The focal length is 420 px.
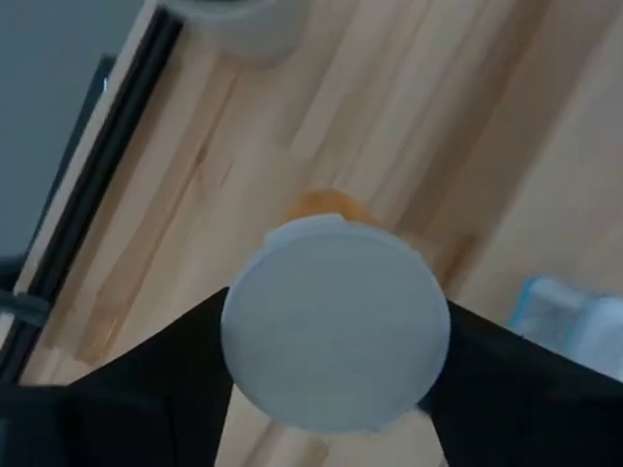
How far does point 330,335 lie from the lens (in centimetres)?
8.3

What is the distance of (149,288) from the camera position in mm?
379

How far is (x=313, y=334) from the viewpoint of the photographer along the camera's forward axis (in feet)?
0.27

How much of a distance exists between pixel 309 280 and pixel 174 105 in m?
0.34

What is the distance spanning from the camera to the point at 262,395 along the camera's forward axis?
84 millimetres

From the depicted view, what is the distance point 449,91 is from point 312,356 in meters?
0.34

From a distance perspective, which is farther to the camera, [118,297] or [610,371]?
[118,297]

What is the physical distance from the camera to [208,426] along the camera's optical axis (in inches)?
2.99

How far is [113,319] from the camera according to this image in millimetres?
381

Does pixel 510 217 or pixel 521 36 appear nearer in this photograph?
pixel 510 217

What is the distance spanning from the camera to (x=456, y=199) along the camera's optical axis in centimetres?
37.2

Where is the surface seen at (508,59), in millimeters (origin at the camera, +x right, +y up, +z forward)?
(166, 148, 364)

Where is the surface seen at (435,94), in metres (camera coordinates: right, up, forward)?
(0.106, 0.120, 0.367)

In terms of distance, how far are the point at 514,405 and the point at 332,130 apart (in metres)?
0.33

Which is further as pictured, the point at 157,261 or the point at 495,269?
the point at 157,261

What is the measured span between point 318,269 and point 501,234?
0.17m

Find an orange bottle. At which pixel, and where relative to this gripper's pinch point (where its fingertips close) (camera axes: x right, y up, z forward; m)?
(336, 323), offset (0.001, 0.002, -0.027)

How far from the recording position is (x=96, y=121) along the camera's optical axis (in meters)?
0.35
